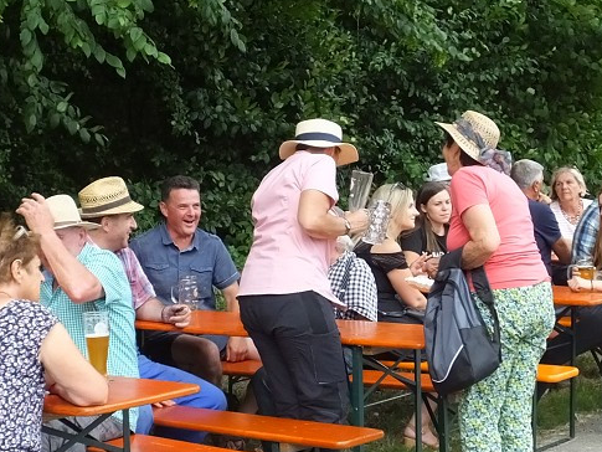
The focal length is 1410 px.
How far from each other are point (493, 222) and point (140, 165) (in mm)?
7608

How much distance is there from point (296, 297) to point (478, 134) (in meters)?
0.96

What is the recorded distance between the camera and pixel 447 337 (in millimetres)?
5358

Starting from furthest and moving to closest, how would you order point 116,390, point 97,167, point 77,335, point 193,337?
point 97,167
point 193,337
point 77,335
point 116,390

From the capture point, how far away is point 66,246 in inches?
243

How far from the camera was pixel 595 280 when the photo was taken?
795cm

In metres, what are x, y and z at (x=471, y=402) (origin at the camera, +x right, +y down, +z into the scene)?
(0.67, 0.70, 5.54)

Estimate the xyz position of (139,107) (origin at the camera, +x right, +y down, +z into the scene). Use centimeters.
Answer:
(-144, -106, 1261)

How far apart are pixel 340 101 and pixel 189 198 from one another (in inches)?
218

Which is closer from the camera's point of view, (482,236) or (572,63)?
(482,236)

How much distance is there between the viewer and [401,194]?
7.93 metres

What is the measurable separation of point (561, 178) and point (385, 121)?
171 inches

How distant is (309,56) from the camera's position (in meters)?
12.5

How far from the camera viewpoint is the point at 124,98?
1259 centimetres

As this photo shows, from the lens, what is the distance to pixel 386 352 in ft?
24.5

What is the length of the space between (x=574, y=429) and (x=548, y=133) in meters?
7.22

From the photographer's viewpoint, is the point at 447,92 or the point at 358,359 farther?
the point at 447,92

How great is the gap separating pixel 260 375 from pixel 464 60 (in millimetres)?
6425

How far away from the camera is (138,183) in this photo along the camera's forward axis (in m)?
12.4

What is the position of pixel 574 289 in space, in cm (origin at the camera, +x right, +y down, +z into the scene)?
(154, 36, 792)

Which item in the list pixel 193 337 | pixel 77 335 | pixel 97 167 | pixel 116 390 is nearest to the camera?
pixel 116 390

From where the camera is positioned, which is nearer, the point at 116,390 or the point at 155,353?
the point at 116,390

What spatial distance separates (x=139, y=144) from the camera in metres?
12.6
